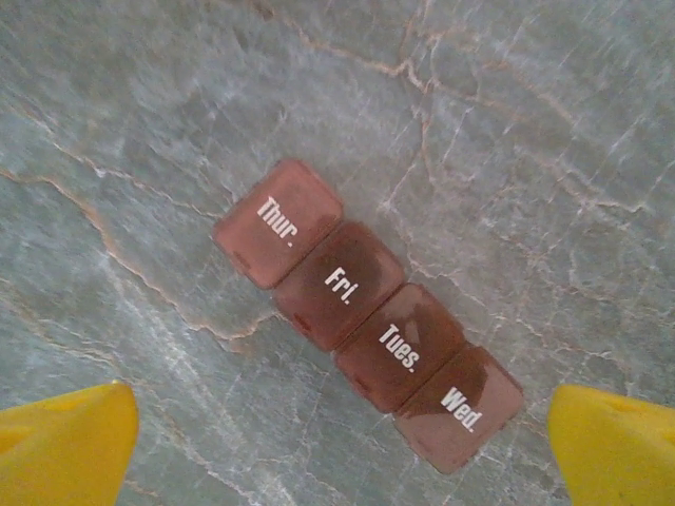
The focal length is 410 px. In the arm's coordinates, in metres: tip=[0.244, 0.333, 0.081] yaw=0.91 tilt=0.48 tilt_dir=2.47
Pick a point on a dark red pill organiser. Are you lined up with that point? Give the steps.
Dark red pill organiser: at (404, 353)
Where the gripper would land: (342, 358)
Error right in the image ≈ 0.020 m
Error up in the image ≈ 0.002 m
Image right, in the arm's axes = (cos(yaw), sin(yaw)) = (cos(0.91), sin(0.91)) = (0.614, 0.790)
Image up, in the arm's axes = (-sin(yaw), cos(yaw)) = (-0.790, 0.614)
Move = error right × image right + error up × image up = 0.020 × (0.614, 0.790) + 0.002 × (-0.790, 0.614) = (0.011, 0.017) m
New position = tip + move = (0.244, 0.333) + (0.011, 0.017) = (0.255, 0.350) m
Distance to move = √(0.011² + 0.017²) = 0.02025 m
Lined up (within 0.02 m)? 0.02025 ≥ 0.02, so no
